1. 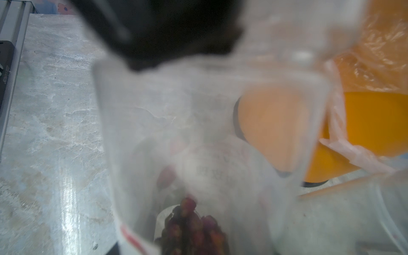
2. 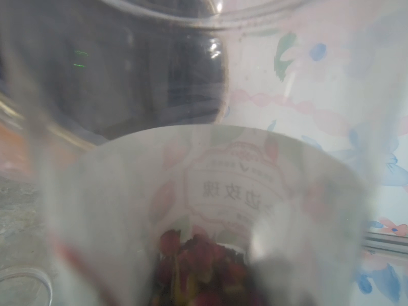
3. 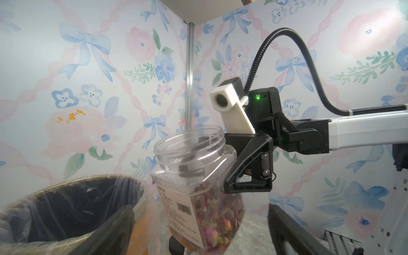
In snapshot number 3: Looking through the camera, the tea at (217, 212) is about 6.0 inches away.
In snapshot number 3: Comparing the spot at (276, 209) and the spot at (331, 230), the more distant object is the spot at (331, 230).
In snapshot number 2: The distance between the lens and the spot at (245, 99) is 16.2 inches.
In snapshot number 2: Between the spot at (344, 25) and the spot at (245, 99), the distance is 7.9 inches.
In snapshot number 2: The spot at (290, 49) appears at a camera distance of 12.5 inches.
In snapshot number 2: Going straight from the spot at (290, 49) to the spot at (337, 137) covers 8.0 inches.
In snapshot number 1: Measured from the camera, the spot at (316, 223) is 9.6 inches away.
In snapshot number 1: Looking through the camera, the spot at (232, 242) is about 6.5 inches away.
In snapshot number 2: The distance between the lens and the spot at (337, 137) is 14.3 inches.
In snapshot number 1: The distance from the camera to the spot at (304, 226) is 9.3 inches.
